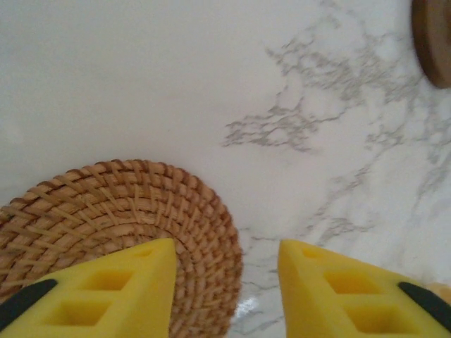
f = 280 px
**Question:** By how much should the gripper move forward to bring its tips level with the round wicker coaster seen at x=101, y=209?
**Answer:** 1.2cm

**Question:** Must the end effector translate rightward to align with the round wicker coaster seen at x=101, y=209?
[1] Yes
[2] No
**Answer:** [2]

